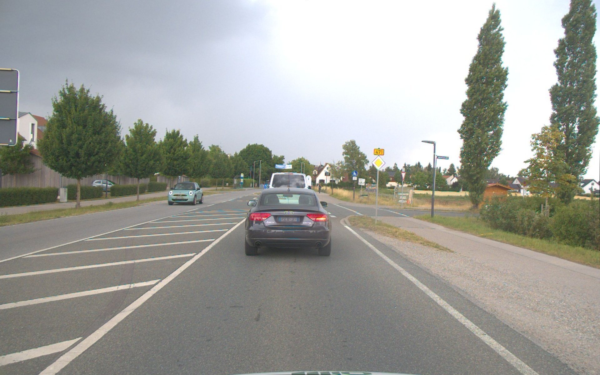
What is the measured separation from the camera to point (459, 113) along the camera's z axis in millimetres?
40984

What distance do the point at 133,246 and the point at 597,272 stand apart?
34.2ft

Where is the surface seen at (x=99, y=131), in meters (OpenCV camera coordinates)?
(-13.05, -3.22, 32.07)

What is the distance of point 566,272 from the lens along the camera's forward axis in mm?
10707

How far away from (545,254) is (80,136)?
26727 millimetres

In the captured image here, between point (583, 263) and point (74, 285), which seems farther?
point (583, 263)

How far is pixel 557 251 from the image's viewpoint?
46.1 ft

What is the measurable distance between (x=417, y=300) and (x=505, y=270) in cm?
450

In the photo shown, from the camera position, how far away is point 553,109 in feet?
136

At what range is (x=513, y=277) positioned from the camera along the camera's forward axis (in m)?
9.41

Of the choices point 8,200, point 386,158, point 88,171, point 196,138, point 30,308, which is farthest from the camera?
point 196,138

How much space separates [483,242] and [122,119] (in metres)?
25.5

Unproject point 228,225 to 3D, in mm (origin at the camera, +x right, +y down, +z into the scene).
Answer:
(-2753, 1408, 18220)

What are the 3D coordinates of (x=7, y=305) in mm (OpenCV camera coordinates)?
(-3625, 1409, 6152)

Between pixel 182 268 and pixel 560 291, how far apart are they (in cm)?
643

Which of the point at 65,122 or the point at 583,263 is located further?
the point at 65,122

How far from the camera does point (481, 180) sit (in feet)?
130

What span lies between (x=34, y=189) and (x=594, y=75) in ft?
142

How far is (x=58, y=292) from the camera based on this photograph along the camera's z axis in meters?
6.94

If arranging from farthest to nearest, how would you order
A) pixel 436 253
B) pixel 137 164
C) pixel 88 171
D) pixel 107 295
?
pixel 137 164 → pixel 88 171 → pixel 436 253 → pixel 107 295

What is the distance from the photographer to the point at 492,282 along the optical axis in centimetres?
857

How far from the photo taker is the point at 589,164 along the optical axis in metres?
40.3

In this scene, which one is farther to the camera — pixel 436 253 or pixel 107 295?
pixel 436 253
